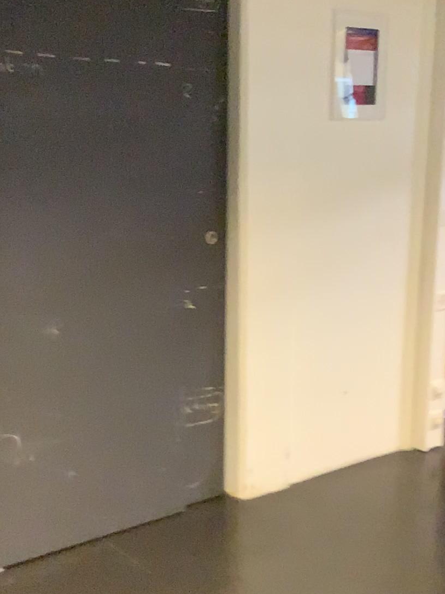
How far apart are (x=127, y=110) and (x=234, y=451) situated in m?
1.38

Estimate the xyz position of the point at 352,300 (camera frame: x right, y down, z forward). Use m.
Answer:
(0.56, 0.01, 3.75)

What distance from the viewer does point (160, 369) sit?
3.20 metres

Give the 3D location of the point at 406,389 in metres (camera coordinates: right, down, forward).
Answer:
(0.84, 0.42, 4.00)

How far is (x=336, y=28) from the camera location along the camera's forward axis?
11.2 ft

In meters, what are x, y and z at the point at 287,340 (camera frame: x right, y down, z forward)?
(0.26, 0.18, 3.54)

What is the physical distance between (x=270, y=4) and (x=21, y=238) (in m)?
1.28

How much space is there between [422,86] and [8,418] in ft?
7.32

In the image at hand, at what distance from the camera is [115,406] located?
3099mm

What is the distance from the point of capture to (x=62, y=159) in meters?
2.84

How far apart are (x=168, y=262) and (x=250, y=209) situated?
399 millimetres

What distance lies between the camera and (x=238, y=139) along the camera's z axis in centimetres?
325

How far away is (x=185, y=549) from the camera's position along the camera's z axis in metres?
3.05

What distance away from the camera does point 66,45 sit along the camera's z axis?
2785mm

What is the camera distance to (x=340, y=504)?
11.3ft

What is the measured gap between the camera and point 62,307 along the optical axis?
2.91 meters
